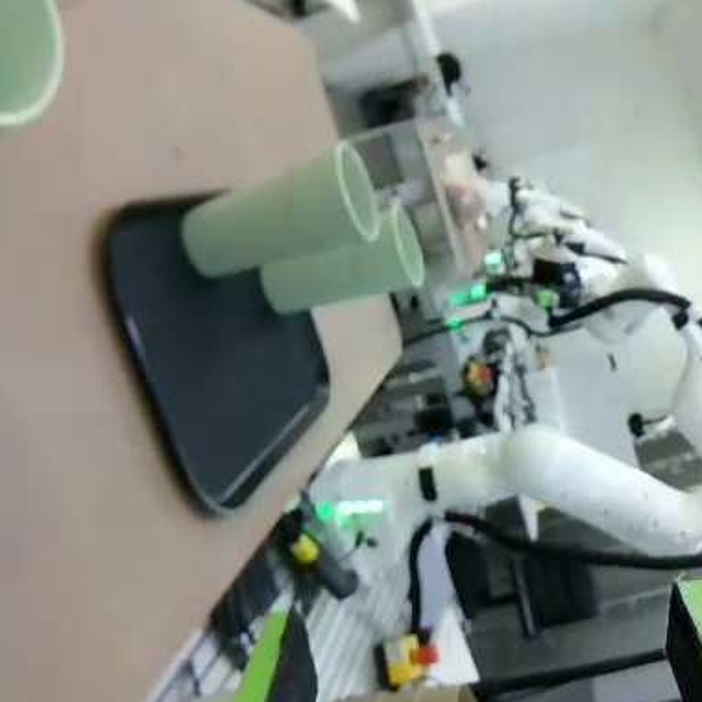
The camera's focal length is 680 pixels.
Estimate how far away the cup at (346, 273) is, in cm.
73.2
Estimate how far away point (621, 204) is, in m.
4.62
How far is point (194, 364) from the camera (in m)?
0.54
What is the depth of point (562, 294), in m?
1.05
